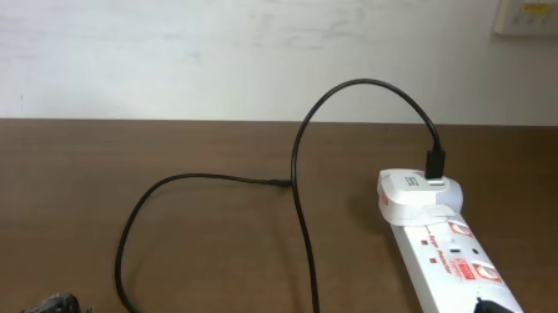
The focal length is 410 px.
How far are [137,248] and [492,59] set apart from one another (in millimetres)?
546

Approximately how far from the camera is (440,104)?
627mm

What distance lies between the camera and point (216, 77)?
1.973 feet

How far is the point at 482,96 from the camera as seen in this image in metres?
0.623

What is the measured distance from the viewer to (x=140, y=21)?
0.563 meters

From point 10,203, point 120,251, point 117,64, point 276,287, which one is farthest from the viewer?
point 117,64

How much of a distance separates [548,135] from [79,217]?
661mm

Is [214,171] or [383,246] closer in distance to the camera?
[383,246]

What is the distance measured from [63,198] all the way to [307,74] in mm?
362

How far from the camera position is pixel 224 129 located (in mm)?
606

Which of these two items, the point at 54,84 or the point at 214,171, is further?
the point at 54,84

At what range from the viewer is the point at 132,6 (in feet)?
1.815

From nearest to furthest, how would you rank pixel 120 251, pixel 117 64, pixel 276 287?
1. pixel 276 287
2. pixel 120 251
3. pixel 117 64

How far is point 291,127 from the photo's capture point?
617 millimetres

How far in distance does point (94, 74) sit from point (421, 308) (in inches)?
20.96

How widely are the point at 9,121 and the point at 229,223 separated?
433mm

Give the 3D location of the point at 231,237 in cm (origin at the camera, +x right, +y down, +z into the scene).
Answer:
(-4.5, 7.7, 38.5)

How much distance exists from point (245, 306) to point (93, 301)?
4.69 inches

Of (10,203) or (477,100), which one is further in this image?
(477,100)

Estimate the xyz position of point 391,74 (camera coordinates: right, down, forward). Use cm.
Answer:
(16.6, -12.2, 60.3)

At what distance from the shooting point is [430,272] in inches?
12.30

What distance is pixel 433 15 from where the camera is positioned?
1.853 ft

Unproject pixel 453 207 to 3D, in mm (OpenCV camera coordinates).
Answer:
(157, 46, 361)
